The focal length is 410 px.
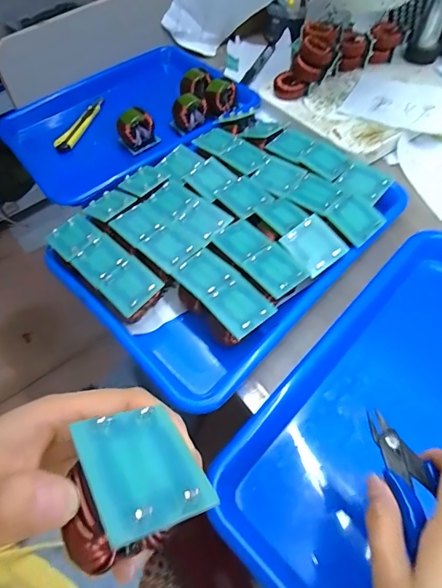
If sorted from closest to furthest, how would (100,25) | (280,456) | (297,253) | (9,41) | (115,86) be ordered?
(280,456) < (297,253) < (9,41) < (100,25) < (115,86)

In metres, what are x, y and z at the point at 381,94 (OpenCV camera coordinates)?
(0.220, -0.277, 0.550)

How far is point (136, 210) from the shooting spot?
0.419 meters

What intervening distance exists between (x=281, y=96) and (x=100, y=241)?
1.131ft

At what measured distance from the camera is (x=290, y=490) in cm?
32.6

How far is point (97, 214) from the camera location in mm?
420

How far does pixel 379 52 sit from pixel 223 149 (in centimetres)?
31.4

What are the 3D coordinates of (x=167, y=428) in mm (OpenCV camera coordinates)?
(-23, 56, 179)

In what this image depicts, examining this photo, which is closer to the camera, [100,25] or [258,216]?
[258,216]

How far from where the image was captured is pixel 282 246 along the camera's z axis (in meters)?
0.391

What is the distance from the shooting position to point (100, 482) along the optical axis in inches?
5.89

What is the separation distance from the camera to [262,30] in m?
0.716

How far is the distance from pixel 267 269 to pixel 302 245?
0.044 m

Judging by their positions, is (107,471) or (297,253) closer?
(107,471)

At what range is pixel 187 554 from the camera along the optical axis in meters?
0.512

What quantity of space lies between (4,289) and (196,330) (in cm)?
134.8

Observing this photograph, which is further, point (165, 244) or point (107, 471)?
point (165, 244)

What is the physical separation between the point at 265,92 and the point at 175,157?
0.675ft

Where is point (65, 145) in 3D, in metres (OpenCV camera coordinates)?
(-0.226, -0.216, 0.548)

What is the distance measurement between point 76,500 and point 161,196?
0.337 m

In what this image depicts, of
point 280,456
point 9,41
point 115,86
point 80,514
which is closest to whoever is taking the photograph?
point 80,514

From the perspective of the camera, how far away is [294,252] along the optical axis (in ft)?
1.273

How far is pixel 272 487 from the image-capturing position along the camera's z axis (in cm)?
32.7
